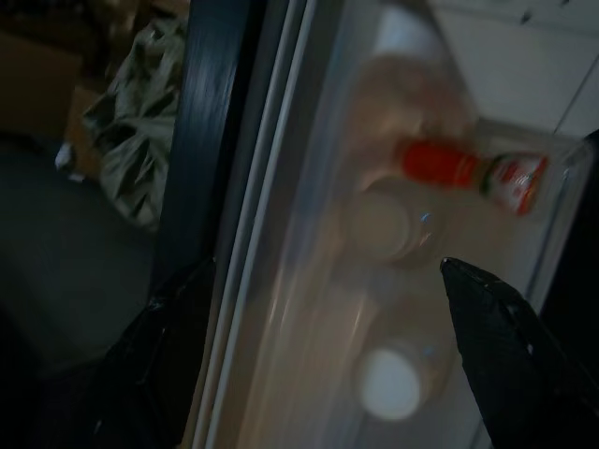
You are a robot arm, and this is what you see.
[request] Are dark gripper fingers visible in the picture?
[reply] Yes, dark gripper fingers show at the lower part of the picture.
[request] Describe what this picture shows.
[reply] A dark gripper is held over a clear bin or shelf, like one in a fridge door, holding a red item with a patterned label and pale, round-topped containers, with a crumpled greenish-grey bag off to the left.
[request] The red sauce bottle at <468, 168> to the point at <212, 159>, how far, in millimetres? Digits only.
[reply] 183
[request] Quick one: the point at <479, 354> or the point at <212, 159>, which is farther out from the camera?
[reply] point at <212, 159>
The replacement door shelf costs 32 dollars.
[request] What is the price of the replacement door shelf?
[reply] 32 dollars
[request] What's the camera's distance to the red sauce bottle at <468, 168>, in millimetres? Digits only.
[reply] 245
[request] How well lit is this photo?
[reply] The photo is dim, with much of the scene in shadow.
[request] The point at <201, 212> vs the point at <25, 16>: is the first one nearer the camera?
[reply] yep
